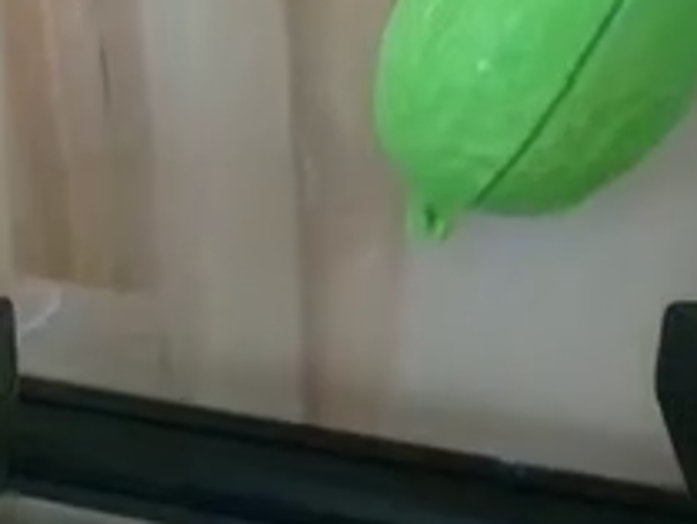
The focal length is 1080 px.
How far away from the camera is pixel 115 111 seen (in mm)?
268

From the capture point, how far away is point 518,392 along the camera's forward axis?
0.311 m

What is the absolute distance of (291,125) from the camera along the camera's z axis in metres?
0.270

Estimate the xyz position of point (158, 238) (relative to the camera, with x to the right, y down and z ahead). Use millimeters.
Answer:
(-52, -6, 287)

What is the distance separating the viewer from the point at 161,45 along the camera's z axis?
0.850 feet

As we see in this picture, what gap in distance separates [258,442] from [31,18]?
0.431 ft

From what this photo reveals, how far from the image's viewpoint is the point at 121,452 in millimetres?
306

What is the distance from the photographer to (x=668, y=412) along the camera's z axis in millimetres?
111

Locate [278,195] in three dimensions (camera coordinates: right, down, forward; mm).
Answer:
(-19, -18, 280)

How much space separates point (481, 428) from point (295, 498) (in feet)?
0.185

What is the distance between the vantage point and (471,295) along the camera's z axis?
296 mm

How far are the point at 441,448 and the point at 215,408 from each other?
0.212 ft

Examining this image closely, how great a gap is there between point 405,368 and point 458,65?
0.111 metres

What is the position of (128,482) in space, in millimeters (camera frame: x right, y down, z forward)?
(-64, 62, 310)

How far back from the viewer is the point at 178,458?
0.307 meters

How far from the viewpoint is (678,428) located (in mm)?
109
